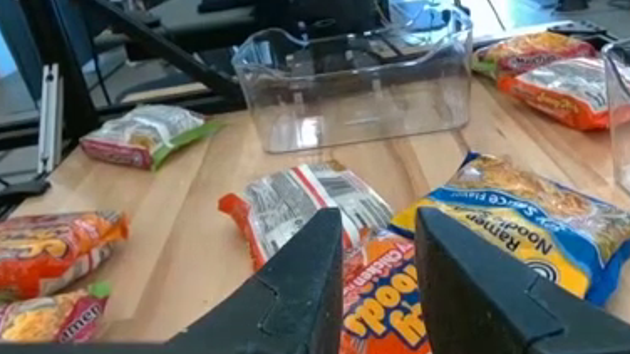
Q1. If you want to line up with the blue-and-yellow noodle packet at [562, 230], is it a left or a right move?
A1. Confirmed: right.

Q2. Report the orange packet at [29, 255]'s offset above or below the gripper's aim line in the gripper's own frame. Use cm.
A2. Shift 16.3 cm down.

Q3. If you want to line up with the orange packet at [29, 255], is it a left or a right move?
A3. Confirmed: left.

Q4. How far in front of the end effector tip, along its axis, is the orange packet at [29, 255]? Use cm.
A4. 23.7 cm forward.

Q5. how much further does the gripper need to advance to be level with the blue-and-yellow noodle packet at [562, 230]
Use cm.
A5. Close to 20.1 cm.

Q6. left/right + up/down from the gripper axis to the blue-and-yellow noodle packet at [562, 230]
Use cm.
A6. It's 13.2 cm right and 12.0 cm down.

